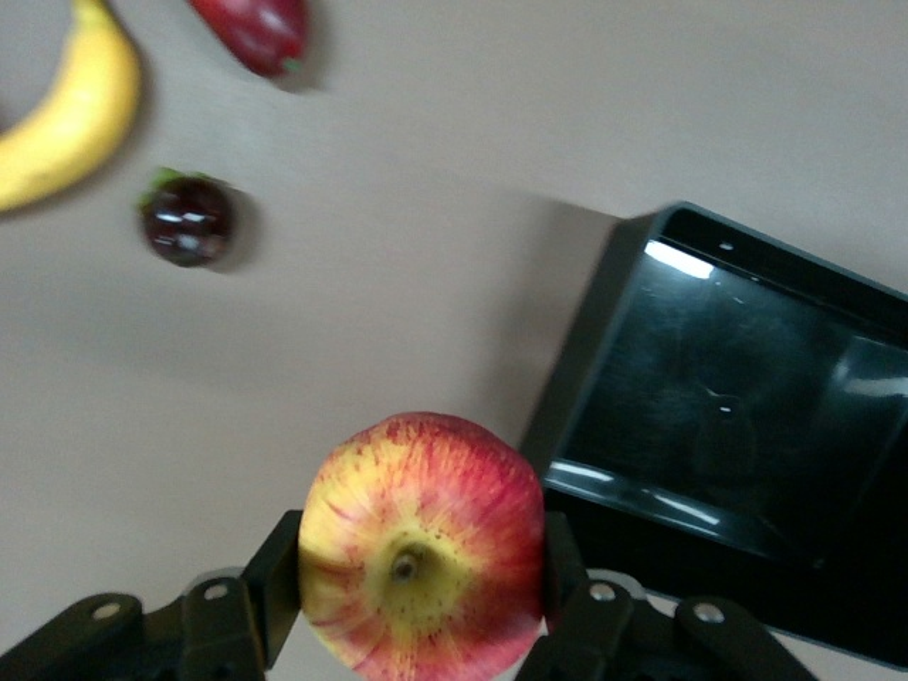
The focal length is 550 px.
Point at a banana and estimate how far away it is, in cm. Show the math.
Position in the image: (82, 117)
Edge pixels: (26, 203), (120, 28)
Apparent size = sqrt((120 - 26)^2 + (203 - 28)^2) = 199 px
Actual size ≈ 13.3 cm
Distance from the camera = focal length * actual size / apparent size = 550 * 13.3 / 199 = 36.8 cm
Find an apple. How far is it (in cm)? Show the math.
Position in the image: (420, 528)
Edge pixels: (300, 546), (542, 546)
Apparent size = 542 - 300 = 242 px
Actual size ≈ 6.1 cm
Distance from the camera = focal length * actual size / apparent size = 550 * 6.1 / 242 = 13.9 cm
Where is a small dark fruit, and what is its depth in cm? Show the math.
Position in the image: (187, 213)
Edge pixels: (179, 266), (192, 174)
Apparent size = sqrt((192 - 179)^2 + (266 - 174)^2) = 93 px
Actual size ≈ 6.0 cm
Distance from the camera = focal length * actual size / apparent size = 550 * 6.0 / 93 = 35.5 cm
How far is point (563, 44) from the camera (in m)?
0.38
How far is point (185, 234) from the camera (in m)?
0.35
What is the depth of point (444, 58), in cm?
37.9
